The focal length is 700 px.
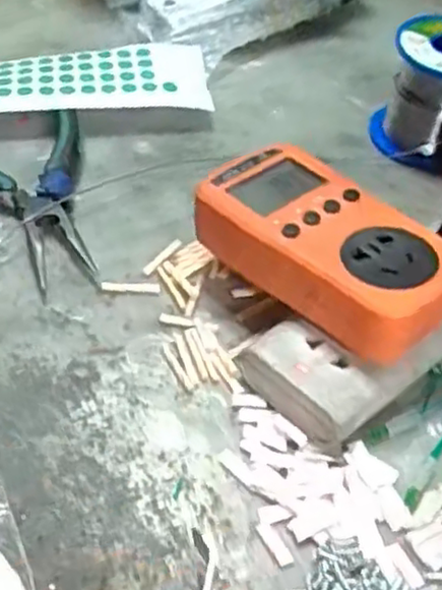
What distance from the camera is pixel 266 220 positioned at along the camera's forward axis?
1.091 ft

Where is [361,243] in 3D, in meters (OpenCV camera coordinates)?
(0.063, -0.022, 0.325)

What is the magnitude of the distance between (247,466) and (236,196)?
0.426ft

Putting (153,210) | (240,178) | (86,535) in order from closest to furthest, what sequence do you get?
(86,535) < (240,178) < (153,210)

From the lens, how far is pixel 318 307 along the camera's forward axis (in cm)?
32.7

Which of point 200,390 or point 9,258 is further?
point 9,258

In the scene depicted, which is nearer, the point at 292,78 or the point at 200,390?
the point at 200,390

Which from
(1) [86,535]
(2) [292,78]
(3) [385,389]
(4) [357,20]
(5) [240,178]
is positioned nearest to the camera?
(1) [86,535]

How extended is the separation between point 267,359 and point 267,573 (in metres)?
0.10

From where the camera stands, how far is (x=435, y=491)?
30.5cm

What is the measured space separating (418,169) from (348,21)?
0.588 ft

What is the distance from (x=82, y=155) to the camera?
1.430ft

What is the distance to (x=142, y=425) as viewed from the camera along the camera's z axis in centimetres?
32.1

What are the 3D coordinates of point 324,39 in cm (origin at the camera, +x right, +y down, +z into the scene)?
(7.6, -18.7, 55.9)

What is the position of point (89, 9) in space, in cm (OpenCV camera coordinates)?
(-10.1, -21.4, 56.6)

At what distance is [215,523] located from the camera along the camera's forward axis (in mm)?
291

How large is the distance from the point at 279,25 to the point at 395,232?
0.885 ft

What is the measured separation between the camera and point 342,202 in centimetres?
34.6

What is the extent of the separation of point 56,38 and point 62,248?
225 millimetres

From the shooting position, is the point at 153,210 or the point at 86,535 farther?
the point at 153,210

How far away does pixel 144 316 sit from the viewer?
366 mm

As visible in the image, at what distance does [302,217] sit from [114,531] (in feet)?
0.54

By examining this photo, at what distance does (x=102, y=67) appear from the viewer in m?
0.49
